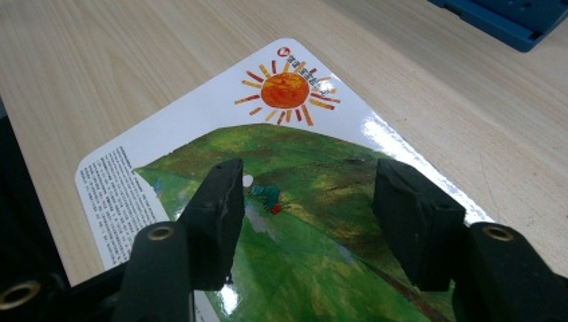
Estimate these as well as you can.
Can you measure point (385, 31) to point (292, 258), in m? 0.134 m
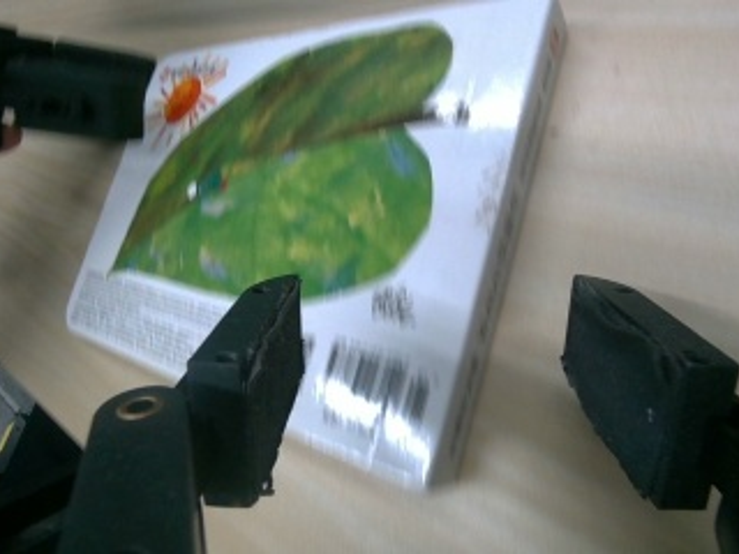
Can you measure point (398, 349) to point (319, 116), in m? 0.083 m
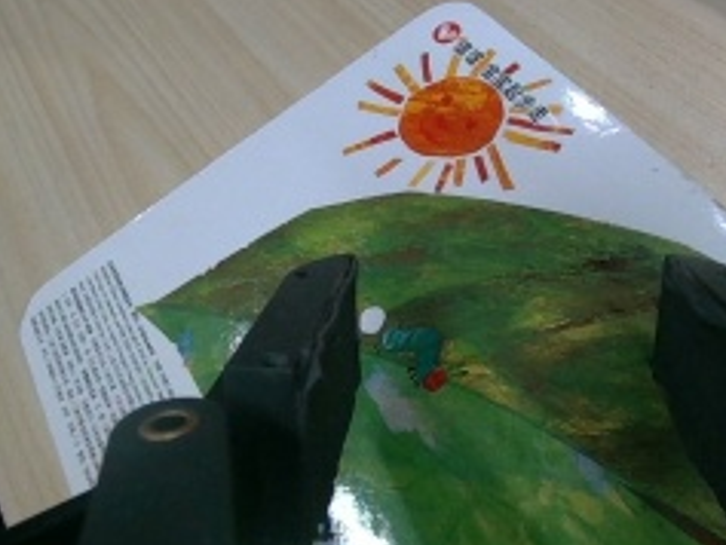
Can you measure point (237, 62) to point (215, 329), in m? 0.082 m
